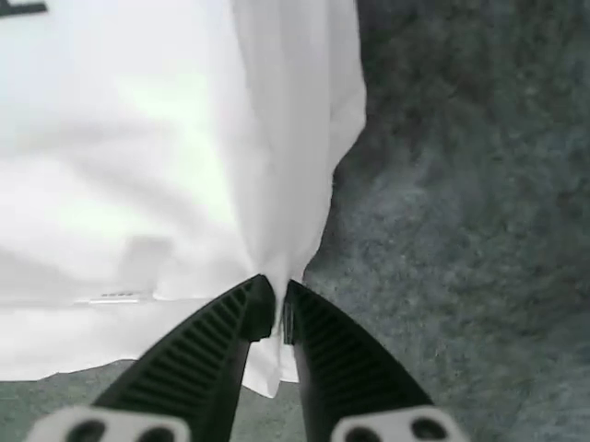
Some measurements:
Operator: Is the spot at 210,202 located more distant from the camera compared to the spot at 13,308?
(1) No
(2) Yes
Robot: (1)
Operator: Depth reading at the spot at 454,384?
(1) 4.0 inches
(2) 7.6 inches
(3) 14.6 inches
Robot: (2)
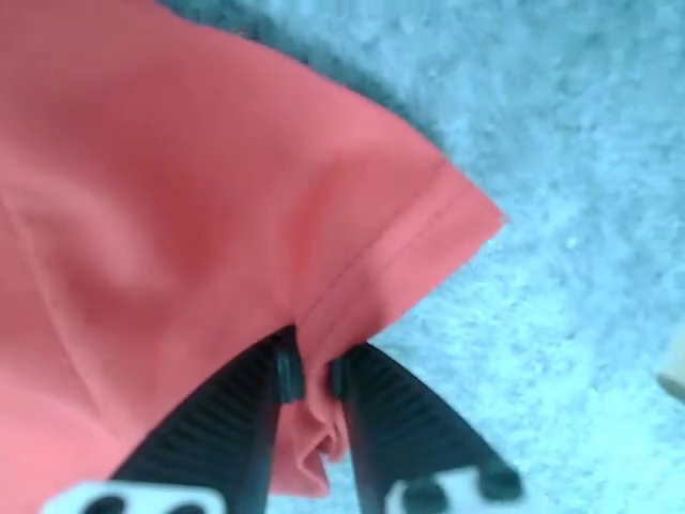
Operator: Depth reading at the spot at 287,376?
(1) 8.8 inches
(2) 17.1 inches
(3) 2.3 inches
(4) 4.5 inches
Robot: (4)
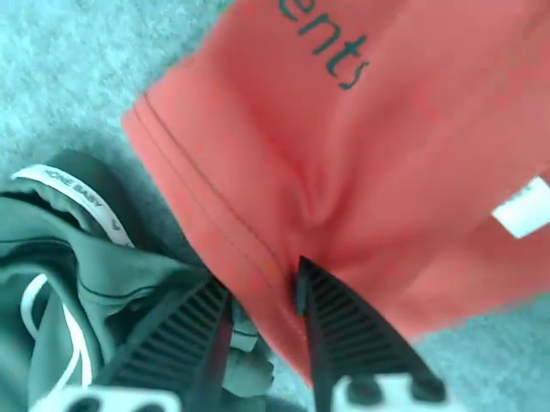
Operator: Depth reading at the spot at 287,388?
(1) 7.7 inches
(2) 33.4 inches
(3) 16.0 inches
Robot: (1)
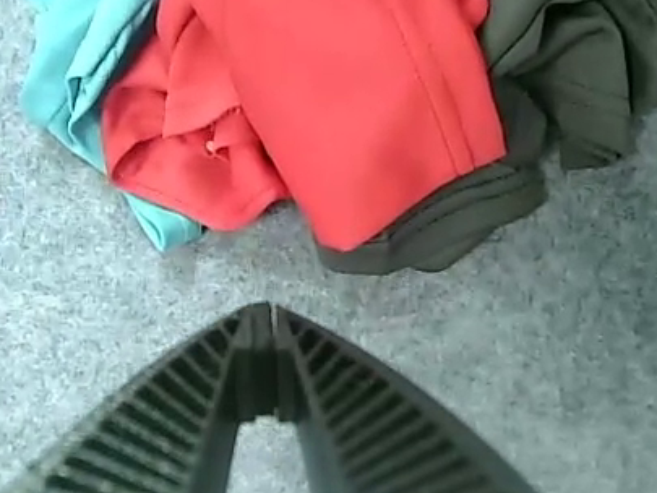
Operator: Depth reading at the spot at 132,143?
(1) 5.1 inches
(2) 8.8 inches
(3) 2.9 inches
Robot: (2)
